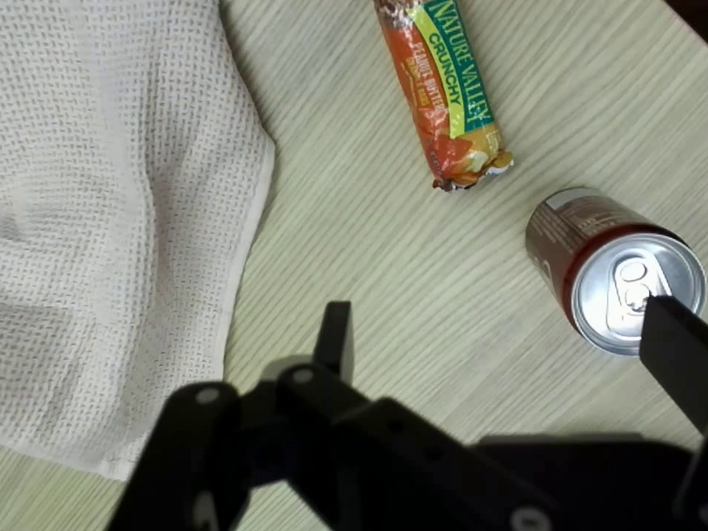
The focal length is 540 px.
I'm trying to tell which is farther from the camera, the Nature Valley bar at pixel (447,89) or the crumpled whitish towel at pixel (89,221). The crumpled whitish towel.
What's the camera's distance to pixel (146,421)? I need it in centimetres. Approx. 37.6 cm.
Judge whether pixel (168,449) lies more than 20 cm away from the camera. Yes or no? No.
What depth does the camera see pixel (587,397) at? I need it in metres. Approx. 0.339 m.
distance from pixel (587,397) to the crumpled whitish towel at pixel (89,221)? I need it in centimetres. Approx. 32.0 cm.
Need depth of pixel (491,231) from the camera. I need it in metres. Approx. 0.315 m.
